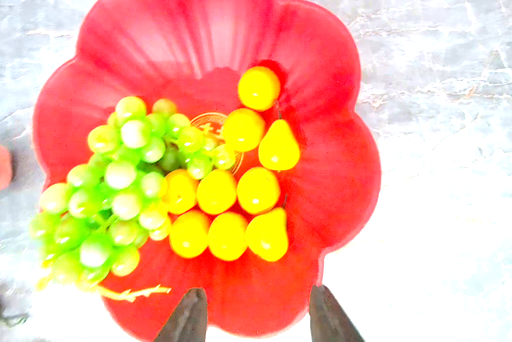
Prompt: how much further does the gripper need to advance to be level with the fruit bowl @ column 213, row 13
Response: 0.171 m

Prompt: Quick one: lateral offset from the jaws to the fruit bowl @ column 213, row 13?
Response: 0.031 m to the left

